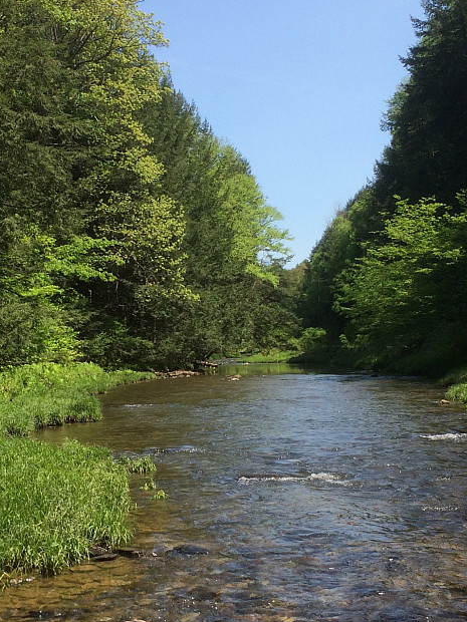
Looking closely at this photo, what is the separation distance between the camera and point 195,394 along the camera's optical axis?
26.9 m

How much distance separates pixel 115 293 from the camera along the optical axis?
122ft

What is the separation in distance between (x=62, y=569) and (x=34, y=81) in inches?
819

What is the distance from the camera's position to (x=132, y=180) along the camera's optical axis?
3596 centimetres

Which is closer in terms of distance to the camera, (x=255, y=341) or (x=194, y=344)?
(x=194, y=344)

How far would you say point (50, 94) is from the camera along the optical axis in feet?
86.1

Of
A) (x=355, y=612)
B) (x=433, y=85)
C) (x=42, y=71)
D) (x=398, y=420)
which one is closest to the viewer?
(x=355, y=612)

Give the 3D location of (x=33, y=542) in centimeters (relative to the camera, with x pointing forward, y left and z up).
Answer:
(704, 215, -249)

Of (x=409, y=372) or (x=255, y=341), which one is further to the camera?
(x=255, y=341)

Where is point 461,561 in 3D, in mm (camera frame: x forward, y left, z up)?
(6979, -2404, -2648)

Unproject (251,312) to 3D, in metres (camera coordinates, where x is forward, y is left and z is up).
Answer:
(59.93, -1.59, -0.19)

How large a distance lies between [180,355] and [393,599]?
34889 millimetres

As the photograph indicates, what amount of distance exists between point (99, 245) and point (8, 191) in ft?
33.1

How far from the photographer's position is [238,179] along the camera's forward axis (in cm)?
6822

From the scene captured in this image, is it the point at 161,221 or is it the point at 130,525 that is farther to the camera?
the point at 161,221

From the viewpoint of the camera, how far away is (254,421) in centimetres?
1830

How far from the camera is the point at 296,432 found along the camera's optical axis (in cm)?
1616

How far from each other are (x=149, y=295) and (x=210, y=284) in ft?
40.2

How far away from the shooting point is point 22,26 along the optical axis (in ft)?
78.2

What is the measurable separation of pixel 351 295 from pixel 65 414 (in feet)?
115

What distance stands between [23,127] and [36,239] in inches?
197

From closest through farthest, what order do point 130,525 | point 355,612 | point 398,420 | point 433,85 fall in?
point 355,612
point 130,525
point 398,420
point 433,85

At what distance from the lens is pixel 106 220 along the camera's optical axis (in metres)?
35.2
